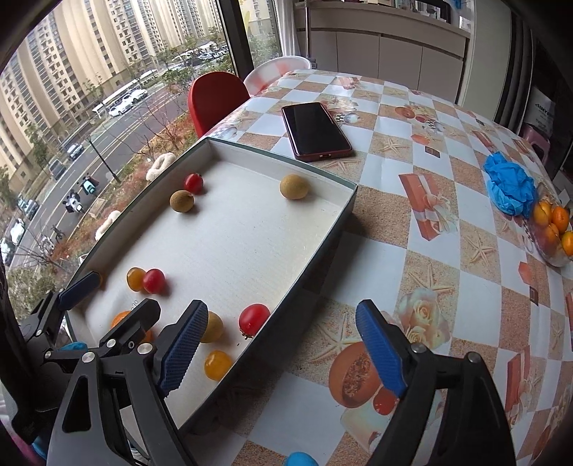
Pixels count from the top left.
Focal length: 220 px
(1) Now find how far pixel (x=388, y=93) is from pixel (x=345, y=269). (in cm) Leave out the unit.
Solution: 44.5
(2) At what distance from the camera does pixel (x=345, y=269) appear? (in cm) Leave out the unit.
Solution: 17.9
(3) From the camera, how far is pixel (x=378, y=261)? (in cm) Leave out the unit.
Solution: 17.9
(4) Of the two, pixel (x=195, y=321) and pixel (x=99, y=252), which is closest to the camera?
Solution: pixel (x=195, y=321)
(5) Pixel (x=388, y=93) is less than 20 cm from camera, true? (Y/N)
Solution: N
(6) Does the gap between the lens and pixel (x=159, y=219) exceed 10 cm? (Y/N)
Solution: Y
